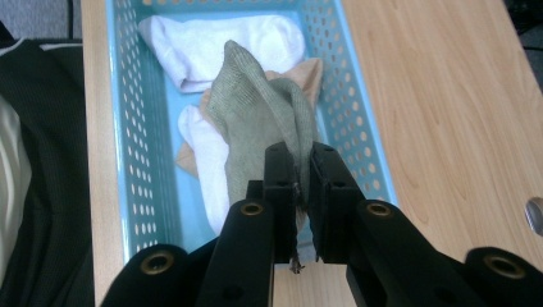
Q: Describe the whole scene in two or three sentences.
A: A light blue plastic basket with perforated sides sits on a light wood-grain surface, with white and beige sock-like items inside. A black gripper reaches in from the bottom of the view and pinches a grey-green knitted item above them. Dark fabric is visible at the left edge, and a shiny metallic object is partly in view at the right edge.
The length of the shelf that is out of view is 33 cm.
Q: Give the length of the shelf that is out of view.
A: The shelf is 33 cm long.
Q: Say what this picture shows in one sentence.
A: A black gripper is holding a grey-green piece of knitted fabric, which looks like a sock, over a light blue basket with white and beige fabric items in it.
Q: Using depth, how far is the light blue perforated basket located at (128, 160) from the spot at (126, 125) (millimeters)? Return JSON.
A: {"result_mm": 28}
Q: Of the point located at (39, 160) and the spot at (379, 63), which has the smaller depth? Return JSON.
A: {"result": "point located at (39, 160)"}
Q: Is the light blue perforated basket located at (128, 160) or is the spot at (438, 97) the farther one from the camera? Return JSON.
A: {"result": "spot at (438, 97)"}
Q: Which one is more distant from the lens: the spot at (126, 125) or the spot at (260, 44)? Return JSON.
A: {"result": "spot at (260, 44)"}
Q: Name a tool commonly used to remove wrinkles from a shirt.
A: An iron
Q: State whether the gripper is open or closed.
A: Closed on the fabric
